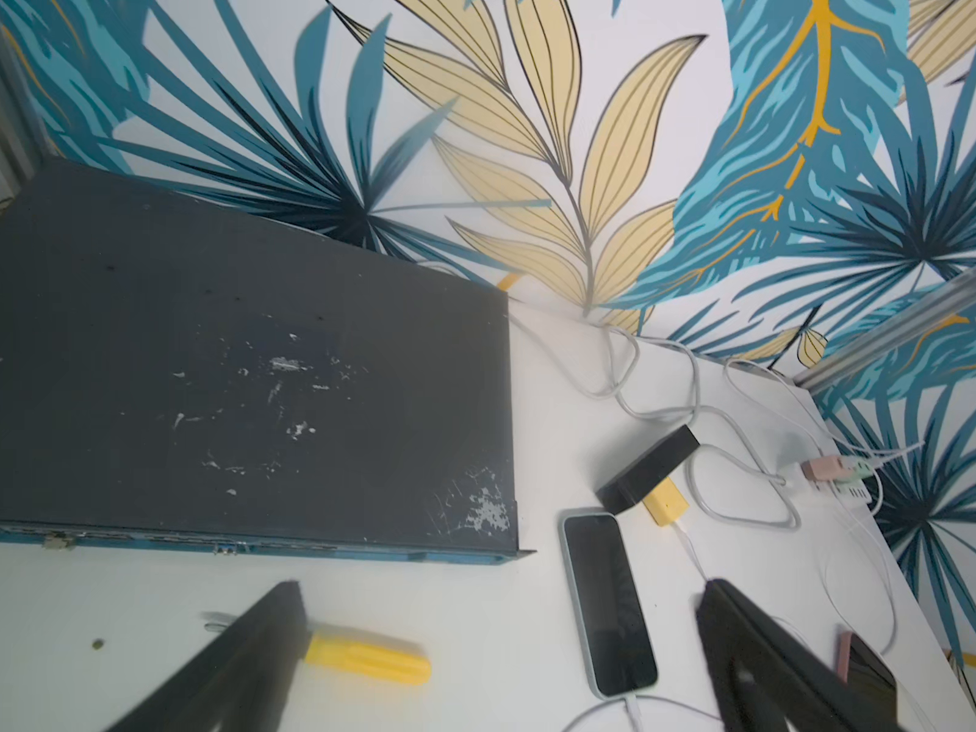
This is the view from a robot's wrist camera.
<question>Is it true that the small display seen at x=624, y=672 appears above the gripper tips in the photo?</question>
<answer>no</answer>
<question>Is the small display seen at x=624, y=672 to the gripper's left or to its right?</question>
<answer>right</answer>
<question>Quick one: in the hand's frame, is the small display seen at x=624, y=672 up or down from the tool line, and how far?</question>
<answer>down by 316 millimetres</answer>
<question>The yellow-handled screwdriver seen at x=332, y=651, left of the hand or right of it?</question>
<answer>left</answer>
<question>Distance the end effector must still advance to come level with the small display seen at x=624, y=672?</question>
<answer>152 millimetres</answer>
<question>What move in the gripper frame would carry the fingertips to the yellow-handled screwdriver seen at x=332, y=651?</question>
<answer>left by 119 millimetres, down by 216 millimetres, forward by 112 millimetres</answer>
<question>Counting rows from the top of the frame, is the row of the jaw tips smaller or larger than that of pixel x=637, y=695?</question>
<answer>smaller</answer>
